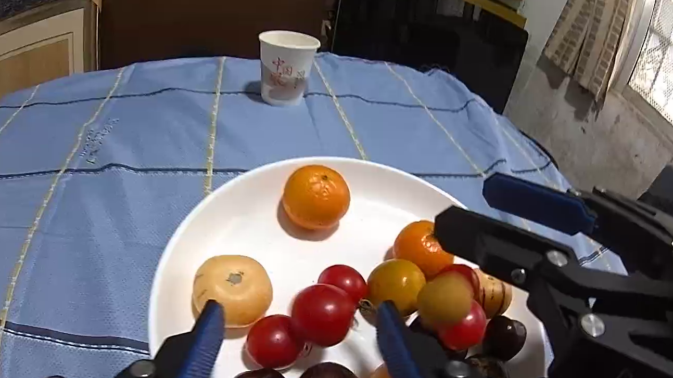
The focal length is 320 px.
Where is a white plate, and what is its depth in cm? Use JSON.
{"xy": [211, 218], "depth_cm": 19.8}
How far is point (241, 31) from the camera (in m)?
0.99
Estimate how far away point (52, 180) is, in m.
0.24
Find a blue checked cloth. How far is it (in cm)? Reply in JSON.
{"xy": [96, 197], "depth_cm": 23.2}
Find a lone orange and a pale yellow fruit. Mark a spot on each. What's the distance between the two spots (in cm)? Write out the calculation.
Lone orange: pixel (316, 196), depth ≈ 21.1 cm
Pale yellow fruit: pixel (234, 288), depth ≈ 15.8 cm
Gap in the image plane ≈ 6.8 cm
Depth gap = 21.1 - 15.8 = 5.3 cm
Total distance = √(gap in the image plane² + depth gap²) = √(6.8² + 5.3²) = 8.6 cm
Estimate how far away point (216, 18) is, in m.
0.93
